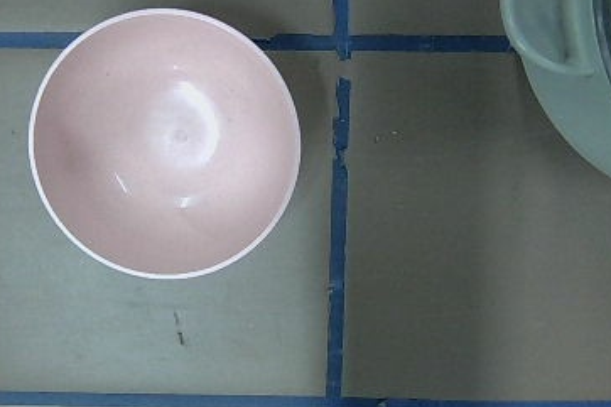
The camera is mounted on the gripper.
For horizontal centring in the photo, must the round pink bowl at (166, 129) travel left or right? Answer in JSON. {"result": "right"}
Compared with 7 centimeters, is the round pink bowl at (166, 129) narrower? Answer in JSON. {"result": false}
